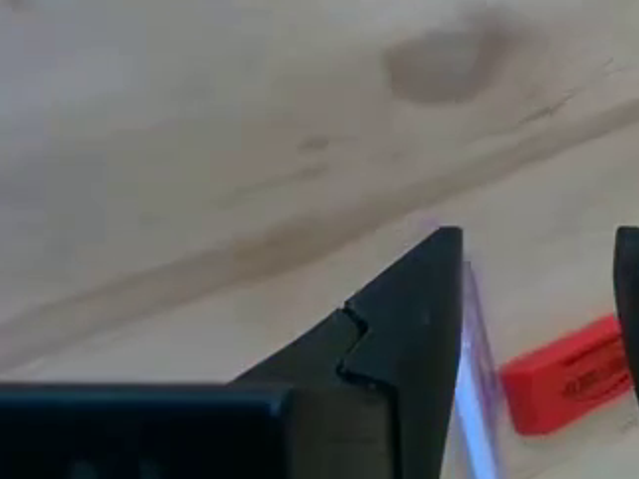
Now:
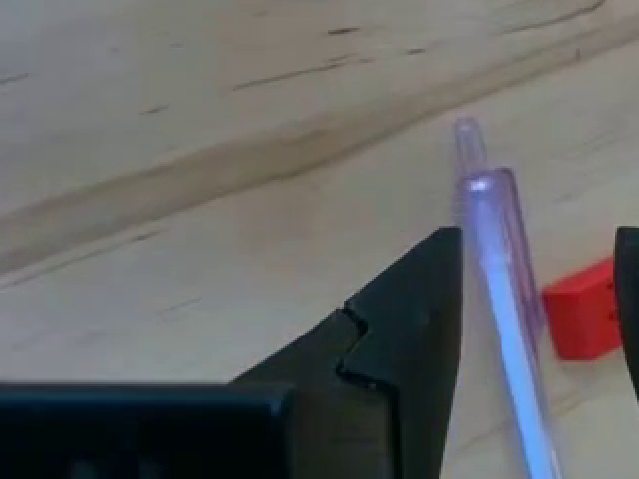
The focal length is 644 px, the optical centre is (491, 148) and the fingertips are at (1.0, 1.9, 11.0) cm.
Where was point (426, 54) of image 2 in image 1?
[394, 160]
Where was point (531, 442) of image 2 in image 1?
out of view
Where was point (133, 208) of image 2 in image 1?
[126, 309]
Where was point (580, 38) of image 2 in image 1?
[536, 140]
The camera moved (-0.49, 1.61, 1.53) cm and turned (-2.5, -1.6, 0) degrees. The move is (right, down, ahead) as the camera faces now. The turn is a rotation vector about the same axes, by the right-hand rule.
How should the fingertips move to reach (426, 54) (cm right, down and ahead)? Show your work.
Match in image 1: (394, 160)
Lens distortion: small
Corrected for the turn = (394, 160) rotated by (2.5, 1.6, 0) degrees = (412, 132)
Shift in y = 132 − 54 = 78 px
Pixels from centre = 132 − 148 = -16 px
Depth = (focal length × move down − pixels from centre × move ahead) / shift = (644 × 1.61 − (-16) × 1.53) / 78 = (1036.84 − (-24.48)) / 78 = 1061.32 / 78 = 13.6 cm
Right of the camera = (x − centre x) × depth / focal length = (426 − 491) × 13.6 / 644 = -1.4 cm
Down from the camera = (y − centre y) × depth / focal length = (54 − 148) × 13.6 / 644 = -2.0 cm
From the fingertips = (right, down, depth) − fingertips = (-1.4, -2.0, 13.6) − (1.0, 1.9, 11.0) = (-2.4, -3.9, 2.6) cm
If I closed now, would that point be between the fingertips? no
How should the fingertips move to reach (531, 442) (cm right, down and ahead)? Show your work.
Match in image 1: out of view, so can't triangulate
Depth by eye ≈ 15.5 cm
Right of the camera = (x − centre x) × depth / focal length = (531 − 491) × 15.5 / 644 = 1.0 cm
Down from the camera = (y − centre y) × depth / focal length = (442 − 148) × 15.5 / 644 = 7.1 cm
From the fingertips = (right, down, depth) − fingertips = (1.0, 7.1, 15.5) − (1.0, 1.9, 11.0) = (0.0, 5.2, 4.5) cm
If I closed now, would that point be between the fingertips? no
